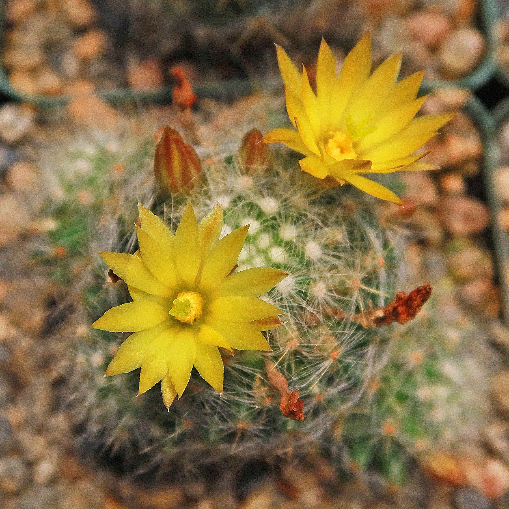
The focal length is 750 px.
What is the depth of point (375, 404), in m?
0.085
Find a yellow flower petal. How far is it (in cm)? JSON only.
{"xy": [325, 84], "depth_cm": 7.1}
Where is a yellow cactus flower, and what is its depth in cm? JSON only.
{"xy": [186, 302], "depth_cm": 6.5}
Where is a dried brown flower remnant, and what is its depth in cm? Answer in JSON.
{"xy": [391, 310], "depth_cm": 6.9}
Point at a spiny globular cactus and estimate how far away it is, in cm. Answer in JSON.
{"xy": [310, 303], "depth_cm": 7.2}
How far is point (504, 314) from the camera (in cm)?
10.5
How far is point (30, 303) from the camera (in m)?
0.100
